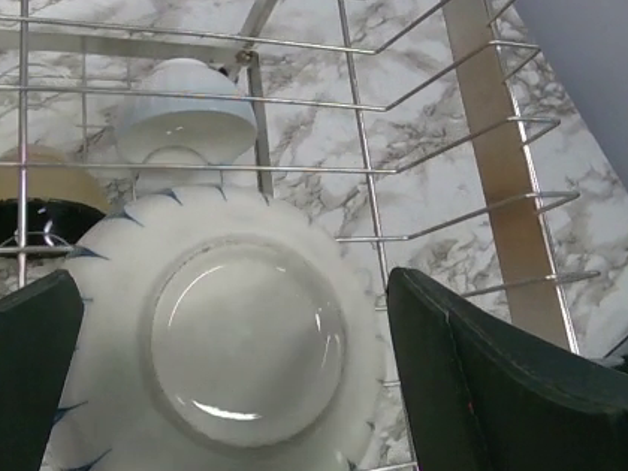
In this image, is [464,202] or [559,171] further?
[559,171]

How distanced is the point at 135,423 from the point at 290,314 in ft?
0.155

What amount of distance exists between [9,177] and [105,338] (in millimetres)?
286

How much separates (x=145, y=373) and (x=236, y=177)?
0.456m

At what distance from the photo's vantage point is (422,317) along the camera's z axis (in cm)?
12.2

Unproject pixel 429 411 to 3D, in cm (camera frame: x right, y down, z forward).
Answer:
(2.2, 3.5, 11.9)

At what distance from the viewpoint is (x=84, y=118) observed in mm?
533

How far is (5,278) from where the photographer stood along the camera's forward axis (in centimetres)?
47.7

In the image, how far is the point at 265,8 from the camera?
0.491m

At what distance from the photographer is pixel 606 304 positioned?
0.755 meters

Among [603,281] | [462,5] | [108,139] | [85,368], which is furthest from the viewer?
[603,281]

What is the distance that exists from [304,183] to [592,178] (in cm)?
42.1

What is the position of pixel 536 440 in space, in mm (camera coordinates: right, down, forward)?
(27, 25, 75)

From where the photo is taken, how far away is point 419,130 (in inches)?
27.72

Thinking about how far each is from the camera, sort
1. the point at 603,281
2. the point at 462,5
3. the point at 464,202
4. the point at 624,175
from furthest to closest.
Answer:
the point at 624,175
the point at 603,281
the point at 464,202
the point at 462,5

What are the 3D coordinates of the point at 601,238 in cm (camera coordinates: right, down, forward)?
(36.6, 0.3, 78.1)

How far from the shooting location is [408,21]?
74.3 cm

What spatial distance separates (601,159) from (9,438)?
2.805ft

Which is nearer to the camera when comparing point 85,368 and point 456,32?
point 85,368

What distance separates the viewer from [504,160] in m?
0.250

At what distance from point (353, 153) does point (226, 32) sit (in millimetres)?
194

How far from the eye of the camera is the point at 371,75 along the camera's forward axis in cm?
69.6

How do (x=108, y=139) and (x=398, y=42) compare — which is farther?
(x=398, y=42)
